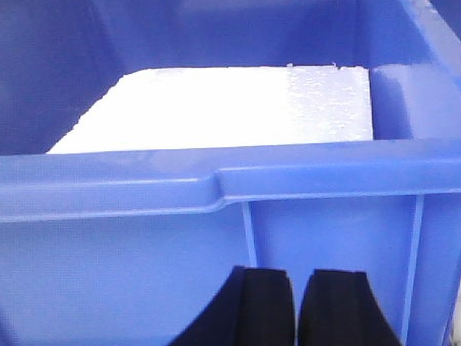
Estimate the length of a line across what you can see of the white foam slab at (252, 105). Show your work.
Actual span ≈ 25.3 cm
Endpoints: (86, 112), (370, 101)
Apparent span = √((370 - 86)² + (112 - 101)²) = 284 px
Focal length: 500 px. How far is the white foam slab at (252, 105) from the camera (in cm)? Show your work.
Distance from the camera = focal length × actual span / apparent span = 500 × 25.3 / 284 = 44.5 cm
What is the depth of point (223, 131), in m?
0.41
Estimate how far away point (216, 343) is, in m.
0.08
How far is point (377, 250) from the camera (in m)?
0.22
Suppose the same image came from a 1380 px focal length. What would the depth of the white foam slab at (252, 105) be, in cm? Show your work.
Distance from the camera = focal length × actual span / apparent span = 1380 × 25.3 / 284 = 122.9 cm
